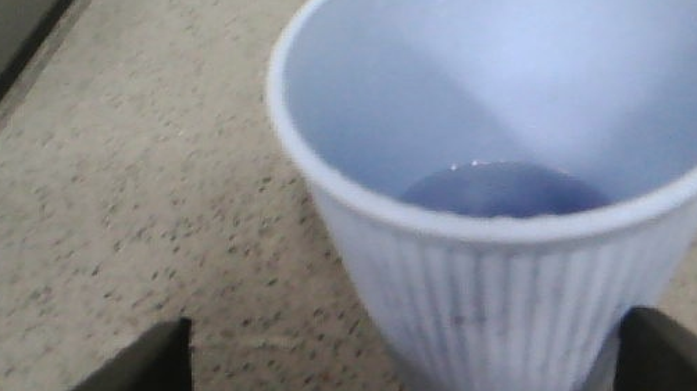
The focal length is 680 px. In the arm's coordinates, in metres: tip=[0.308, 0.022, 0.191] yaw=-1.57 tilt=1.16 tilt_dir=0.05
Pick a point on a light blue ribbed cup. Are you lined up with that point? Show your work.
Light blue ribbed cup: at (583, 54)
Spot straight below the gripper: (411, 364)
Gap right in the picture ≈ 0.041 m
Gap up in the picture ≈ 0.061 m
Picture right, in the arm's axes = (cos(yaw), sin(yaw)) = (cos(-1.57), sin(-1.57)) = (0.001, -1.000)
Picture up, in the arm's axes = (-sin(yaw), cos(yaw)) = (1.000, 0.001)
Move = gap right * picture right + gap up * picture up = 0.041 * (0.001, -1.000) + 0.061 * (1.000, 0.001) = (0.061, -0.041) m
Target = tip + move = (0.308, 0.022) + (0.061, -0.041) = (0.369, -0.019) m
Distance to move = sqrt(0.061^2 + (-0.041)^2) = 0.073 m
Lined up (within 0.02 m)? 0.073 >= 0.02, so no
